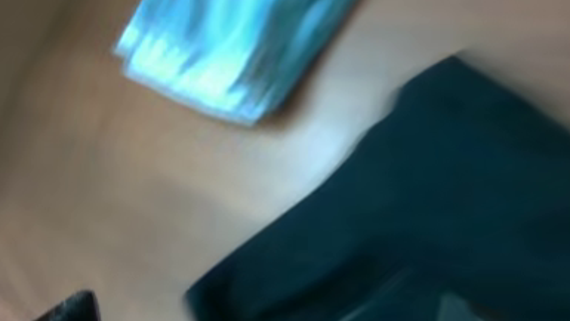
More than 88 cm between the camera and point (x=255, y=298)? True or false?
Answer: false
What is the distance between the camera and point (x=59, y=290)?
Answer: 51.3 cm
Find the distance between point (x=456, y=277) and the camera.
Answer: 29.9 cm
